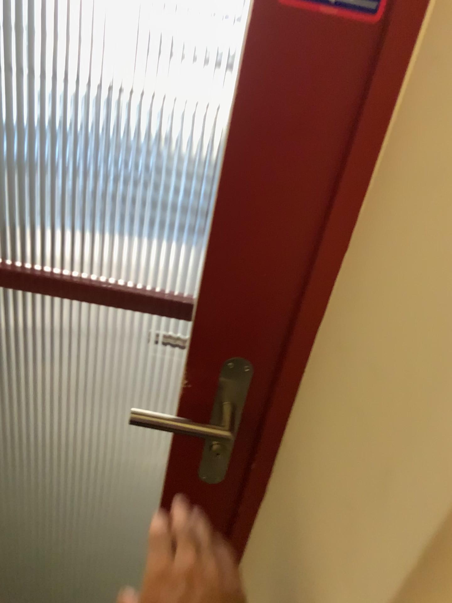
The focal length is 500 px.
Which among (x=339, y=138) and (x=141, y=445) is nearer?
(x=339, y=138)

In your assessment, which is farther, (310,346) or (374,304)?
(310,346)

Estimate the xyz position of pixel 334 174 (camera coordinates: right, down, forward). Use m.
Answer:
(0.11, -0.12, 0.49)

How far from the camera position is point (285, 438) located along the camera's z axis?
0.63 m

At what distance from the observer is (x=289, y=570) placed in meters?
0.51

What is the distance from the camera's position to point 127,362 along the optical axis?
2.23 m

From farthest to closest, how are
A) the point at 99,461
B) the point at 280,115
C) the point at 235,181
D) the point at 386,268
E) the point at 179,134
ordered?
the point at 99,461
the point at 179,134
the point at 235,181
the point at 280,115
the point at 386,268

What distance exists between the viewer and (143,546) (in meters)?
1.53

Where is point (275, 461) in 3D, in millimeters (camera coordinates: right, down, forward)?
(64, 215, 664)

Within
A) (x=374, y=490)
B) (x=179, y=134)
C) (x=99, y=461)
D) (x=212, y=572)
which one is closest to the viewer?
(x=374, y=490)

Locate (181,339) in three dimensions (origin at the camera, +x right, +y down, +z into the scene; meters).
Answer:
(-0.19, 0.16, 2.06)

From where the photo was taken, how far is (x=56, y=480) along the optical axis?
5.48ft

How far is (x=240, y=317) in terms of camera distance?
1.94 feet

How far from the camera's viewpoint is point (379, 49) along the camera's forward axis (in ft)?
1.42

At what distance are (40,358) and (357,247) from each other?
1940 mm

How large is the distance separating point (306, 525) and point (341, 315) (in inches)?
7.9

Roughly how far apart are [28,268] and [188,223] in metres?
0.69

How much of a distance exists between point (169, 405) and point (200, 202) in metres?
1.09

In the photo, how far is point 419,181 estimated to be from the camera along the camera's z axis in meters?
0.35

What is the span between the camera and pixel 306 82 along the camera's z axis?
0.46 metres

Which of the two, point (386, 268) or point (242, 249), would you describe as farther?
point (242, 249)

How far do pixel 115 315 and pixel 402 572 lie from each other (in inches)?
93.5

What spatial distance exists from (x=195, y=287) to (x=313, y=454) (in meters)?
0.82
